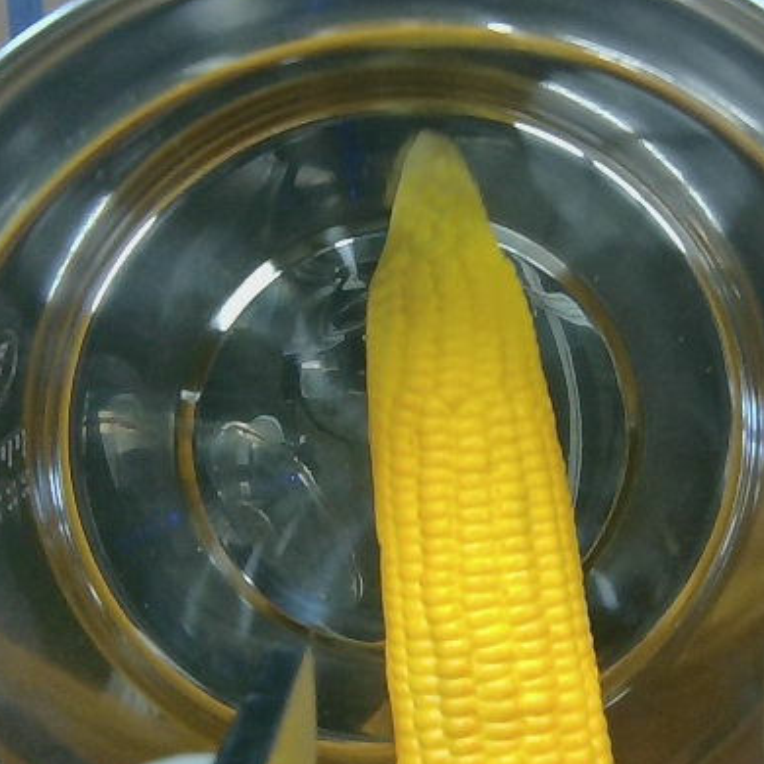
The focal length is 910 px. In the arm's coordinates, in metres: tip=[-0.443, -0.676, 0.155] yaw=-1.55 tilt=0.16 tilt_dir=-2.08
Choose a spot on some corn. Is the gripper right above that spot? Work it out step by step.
Corn: pixel (469, 471)
Where the gripper would land: (493, 578)
Gap right in the image ≈ -0.004 m
Gap up in the image ≈ 0.023 m
Image right, in the arm's axes = (cos(yaw), sin(yaw)) = (cos(-1.55), sin(-1.55)) = (0.021, -1.000)
Image up, in the arm's axes = (-sin(yaw), cos(yaw)) = (1.000, 0.021)
Move = gap right × image right + gap up × image up = -0.004 × (0.021, -1.000) + 0.023 × (1.000, 0.021) = (0.023, 0.004) m
Goal = tip + move = (-0.443, -0.676) + (0.023, 0.004) = (-0.420, -0.672) m
Distance to move = √(0.023² + 0.004²) = 0.023 m
Lined up (within 0.02 m)? 0.023 ≥ 0.02, so no
